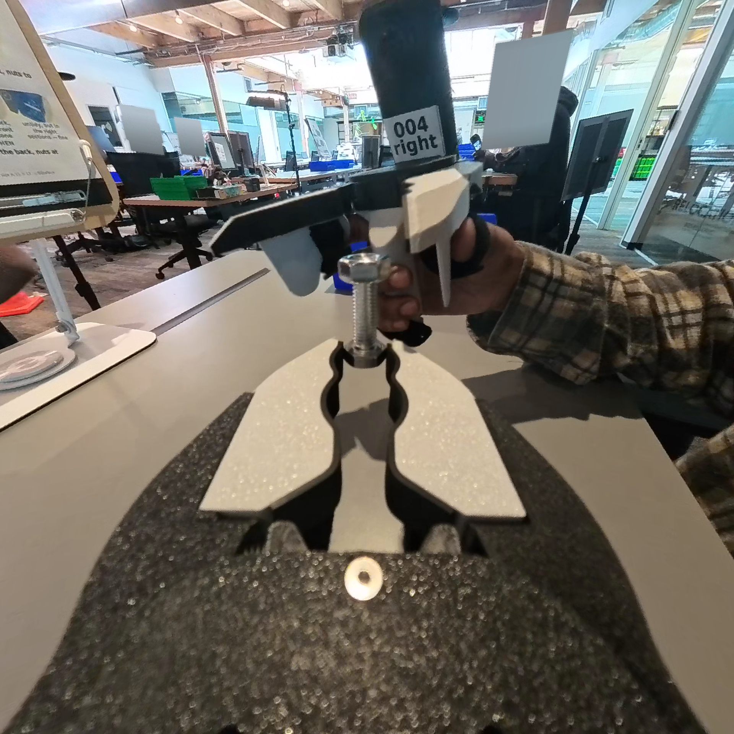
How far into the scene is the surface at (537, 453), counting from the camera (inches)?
About 3.0 in.
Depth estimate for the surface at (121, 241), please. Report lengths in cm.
About 374.7 cm.
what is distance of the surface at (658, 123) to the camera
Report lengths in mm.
3603 mm.
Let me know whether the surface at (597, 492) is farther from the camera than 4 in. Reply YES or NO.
YES
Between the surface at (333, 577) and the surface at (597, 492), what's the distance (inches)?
That's roughly 9.8 in.
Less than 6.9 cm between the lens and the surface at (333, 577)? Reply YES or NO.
YES
